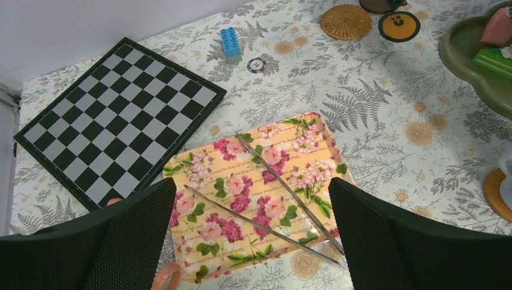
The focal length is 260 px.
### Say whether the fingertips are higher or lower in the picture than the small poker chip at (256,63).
lower

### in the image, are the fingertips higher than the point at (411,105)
no

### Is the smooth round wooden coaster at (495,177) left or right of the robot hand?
right

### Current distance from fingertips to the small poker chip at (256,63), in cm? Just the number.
44.7

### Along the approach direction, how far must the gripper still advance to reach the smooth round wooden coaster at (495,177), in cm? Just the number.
13.5

